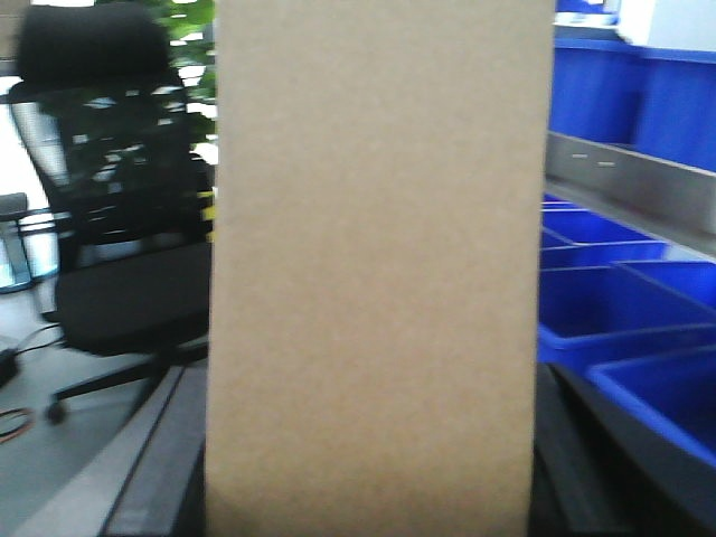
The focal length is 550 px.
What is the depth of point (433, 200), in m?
0.082
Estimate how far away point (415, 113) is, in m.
0.079
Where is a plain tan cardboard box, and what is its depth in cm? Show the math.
Location: (380, 258)
Edges: (213, 264), (537, 271)
Apparent size = sqrt((537 - 213)**2 + (271 - 264)**2) = 324 px
Physical size ~ 4.7 cm
Depth = focal length * physical size / apparent size = 550 * 4.7 / 324 = 8.0 cm
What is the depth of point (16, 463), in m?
1.355
